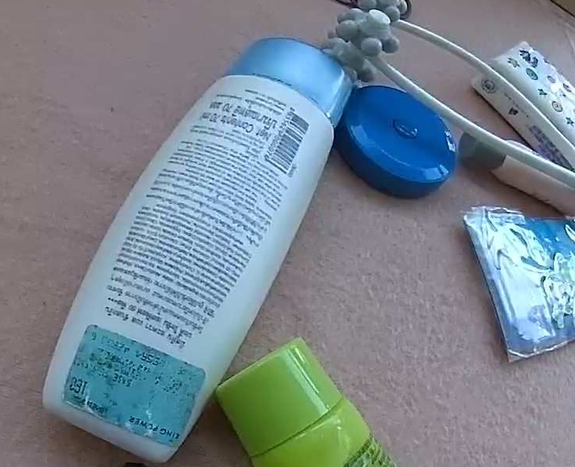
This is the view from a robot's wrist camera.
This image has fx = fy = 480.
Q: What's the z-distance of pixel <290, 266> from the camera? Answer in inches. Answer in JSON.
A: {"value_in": 6.0}
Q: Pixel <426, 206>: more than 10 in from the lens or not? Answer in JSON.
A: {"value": false}
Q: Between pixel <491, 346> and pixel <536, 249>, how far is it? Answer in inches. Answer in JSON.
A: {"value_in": 2.1}
